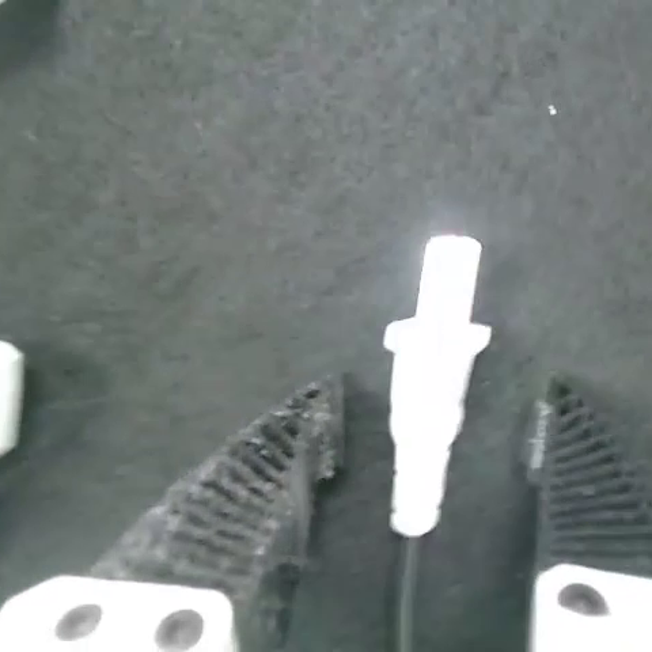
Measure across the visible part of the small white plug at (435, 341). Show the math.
Actual size: about 5.3 cm
Edges: (391, 496), (465, 237)
Apparent size = sqrt((465 - 391)^2 + (496 - 237)^2) = 269 px
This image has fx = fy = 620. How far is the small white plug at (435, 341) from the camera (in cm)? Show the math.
Depth = focal length * actual size / apparent size = 620 * 5.3 / 269 = 12.2 cm
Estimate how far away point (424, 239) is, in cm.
12.3
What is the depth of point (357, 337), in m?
0.122
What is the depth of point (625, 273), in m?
0.126
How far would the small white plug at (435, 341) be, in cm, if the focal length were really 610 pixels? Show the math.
Depth = focal length * actual size / apparent size = 610 * 5.3 / 269 = 12.0 cm
